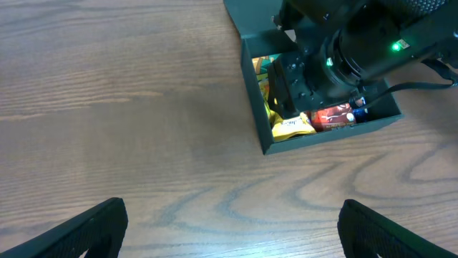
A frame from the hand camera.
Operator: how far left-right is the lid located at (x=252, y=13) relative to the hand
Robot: 0.039 m to the right.
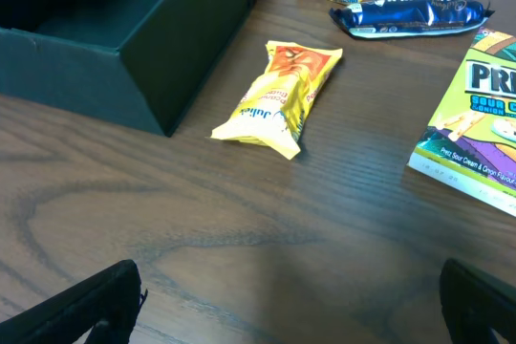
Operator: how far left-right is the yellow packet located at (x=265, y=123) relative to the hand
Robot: 0.014 m to the left.
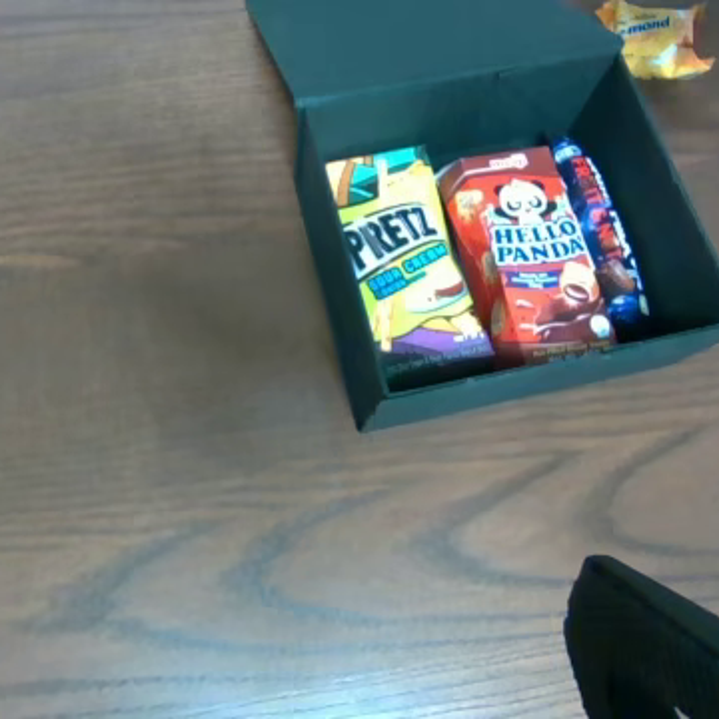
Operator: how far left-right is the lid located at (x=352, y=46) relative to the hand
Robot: 0.054 m to the right.
